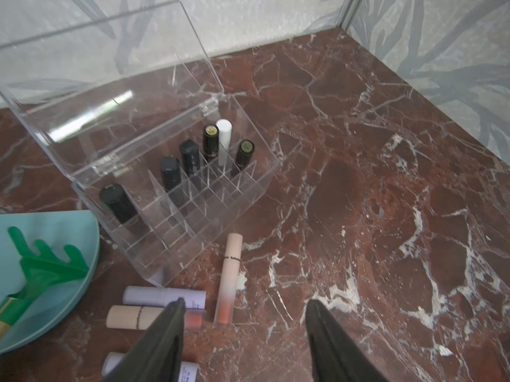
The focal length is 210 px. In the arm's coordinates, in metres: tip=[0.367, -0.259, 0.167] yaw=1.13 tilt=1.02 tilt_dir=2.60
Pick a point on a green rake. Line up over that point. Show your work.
Green rake: at (45, 264)
Where the gripper would land: (221, 321)
Gap right in the picture ≈ -0.177 m
Gap up in the picture ≈ 0.046 m
Picture right, in the arm's axes = (cos(yaw), sin(yaw)) = (cos(1.13), sin(1.13)) = (0.427, 0.904)
Picture up, in the arm's axes = (-sin(yaw), cos(yaw)) = (-0.904, 0.427)
Move = gap right * picture right + gap up * picture up = -0.177 * (0.427, 0.904) + 0.046 * (-0.904, 0.427) = (-0.117, -0.140) m
New position = tip + move = (0.367, -0.259) + (-0.117, -0.140) = (0.250, -0.399) m
Length of the move = sqrt((-0.117)^2 + (-0.140)^2) = 0.182 m
Lined up before the move (within 0.02 m)? 0.182 >= 0.02, so no
